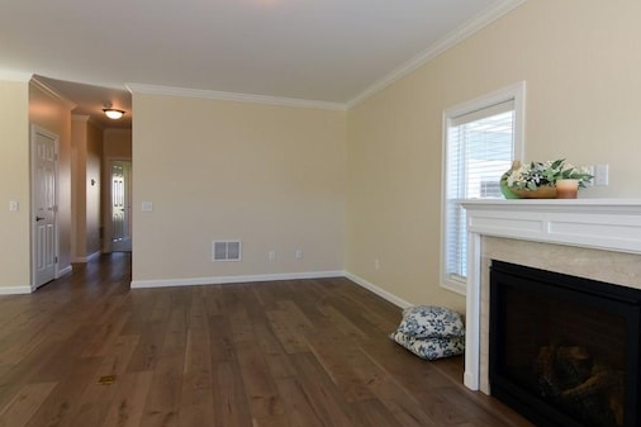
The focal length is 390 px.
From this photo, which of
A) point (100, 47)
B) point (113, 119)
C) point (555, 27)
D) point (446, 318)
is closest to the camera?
point (555, 27)

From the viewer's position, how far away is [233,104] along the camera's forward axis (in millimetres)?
5824

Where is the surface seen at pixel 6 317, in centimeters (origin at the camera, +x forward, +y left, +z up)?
(419, 318, -106)

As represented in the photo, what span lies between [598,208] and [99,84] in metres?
5.83

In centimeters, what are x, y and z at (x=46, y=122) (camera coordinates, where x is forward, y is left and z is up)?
(587, 390, 130)

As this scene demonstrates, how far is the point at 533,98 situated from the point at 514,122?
221 millimetres

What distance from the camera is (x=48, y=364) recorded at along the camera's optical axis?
9.90 feet

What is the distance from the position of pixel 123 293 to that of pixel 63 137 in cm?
309

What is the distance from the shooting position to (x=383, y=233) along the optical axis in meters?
5.00

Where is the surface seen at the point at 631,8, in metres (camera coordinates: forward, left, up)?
(2.02, -1.67, 1.10)

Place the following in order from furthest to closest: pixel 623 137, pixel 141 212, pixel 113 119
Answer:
1. pixel 113 119
2. pixel 141 212
3. pixel 623 137

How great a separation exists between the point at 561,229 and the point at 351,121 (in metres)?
4.54

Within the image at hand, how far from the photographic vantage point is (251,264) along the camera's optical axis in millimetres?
5947

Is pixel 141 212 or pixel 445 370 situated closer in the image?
pixel 445 370

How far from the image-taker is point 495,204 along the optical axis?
7.58ft

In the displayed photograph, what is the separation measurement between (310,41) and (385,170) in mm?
1849

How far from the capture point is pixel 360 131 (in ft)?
18.8

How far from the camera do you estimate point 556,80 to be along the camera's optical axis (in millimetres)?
2457

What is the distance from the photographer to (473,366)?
2.52 meters

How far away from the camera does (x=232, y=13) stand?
10.6 ft

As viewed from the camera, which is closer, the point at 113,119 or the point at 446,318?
the point at 446,318

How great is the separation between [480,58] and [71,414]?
12.3 ft

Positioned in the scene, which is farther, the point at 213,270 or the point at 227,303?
the point at 213,270
